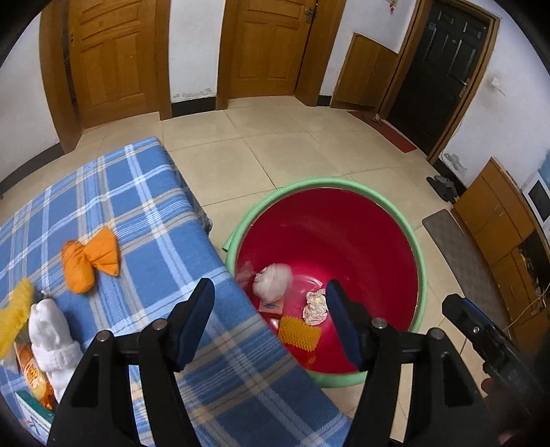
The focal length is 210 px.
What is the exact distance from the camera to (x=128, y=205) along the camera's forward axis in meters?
0.186

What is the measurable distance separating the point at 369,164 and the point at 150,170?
57.50 inches

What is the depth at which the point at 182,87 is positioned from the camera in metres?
1.177

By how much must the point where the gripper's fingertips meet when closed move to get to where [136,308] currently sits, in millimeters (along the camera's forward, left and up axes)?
(1, 106, -29)

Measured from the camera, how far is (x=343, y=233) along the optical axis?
0.335 meters

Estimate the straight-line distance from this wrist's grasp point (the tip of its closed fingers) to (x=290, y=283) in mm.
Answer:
310

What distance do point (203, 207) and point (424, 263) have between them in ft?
2.805

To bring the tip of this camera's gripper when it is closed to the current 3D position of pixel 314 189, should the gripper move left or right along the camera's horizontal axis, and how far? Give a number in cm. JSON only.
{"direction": "right", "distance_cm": 5.6}

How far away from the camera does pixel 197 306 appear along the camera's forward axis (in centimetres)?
8.9

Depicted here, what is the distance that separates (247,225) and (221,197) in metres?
0.756

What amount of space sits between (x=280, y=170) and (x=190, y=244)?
1016mm

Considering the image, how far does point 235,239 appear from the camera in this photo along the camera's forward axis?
0.727 ft

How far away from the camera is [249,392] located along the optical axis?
112 millimetres

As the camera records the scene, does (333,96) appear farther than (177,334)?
Yes

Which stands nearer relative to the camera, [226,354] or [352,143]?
[226,354]

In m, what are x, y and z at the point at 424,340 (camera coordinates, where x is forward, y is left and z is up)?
(0.062, -0.063, -0.047)

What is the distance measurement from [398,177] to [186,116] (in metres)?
1.665

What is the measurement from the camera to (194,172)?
3.347 feet

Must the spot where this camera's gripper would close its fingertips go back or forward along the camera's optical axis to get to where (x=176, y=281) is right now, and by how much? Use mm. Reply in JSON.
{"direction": "forward", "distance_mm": 22}

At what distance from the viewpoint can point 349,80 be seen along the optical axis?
5.480 feet

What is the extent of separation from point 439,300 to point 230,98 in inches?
84.86

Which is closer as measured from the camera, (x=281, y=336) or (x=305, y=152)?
(x=281, y=336)

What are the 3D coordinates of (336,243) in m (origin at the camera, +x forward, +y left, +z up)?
(0.359, -0.112, -0.029)

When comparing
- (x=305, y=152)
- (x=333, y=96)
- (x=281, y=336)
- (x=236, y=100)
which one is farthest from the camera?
(x=333, y=96)

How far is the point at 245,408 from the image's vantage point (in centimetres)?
10.4

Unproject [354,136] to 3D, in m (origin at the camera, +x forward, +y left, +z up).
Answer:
(1.578, -0.694, 0.772)

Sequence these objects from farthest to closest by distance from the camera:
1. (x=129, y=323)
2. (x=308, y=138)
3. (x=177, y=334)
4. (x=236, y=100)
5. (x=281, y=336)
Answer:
(x=236, y=100) → (x=308, y=138) → (x=281, y=336) → (x=129, y=323) → (x=177, y=334)
